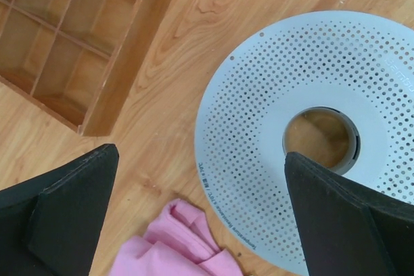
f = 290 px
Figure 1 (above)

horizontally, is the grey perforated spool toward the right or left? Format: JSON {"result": "right"}
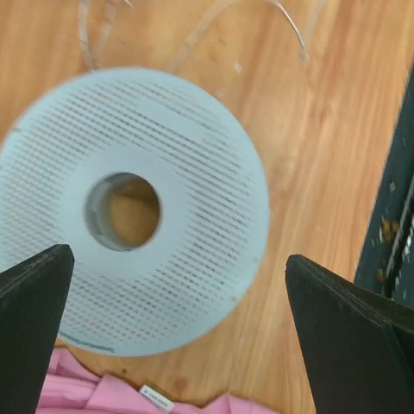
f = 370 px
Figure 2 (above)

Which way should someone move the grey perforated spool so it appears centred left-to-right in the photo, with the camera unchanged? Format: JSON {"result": "right"}
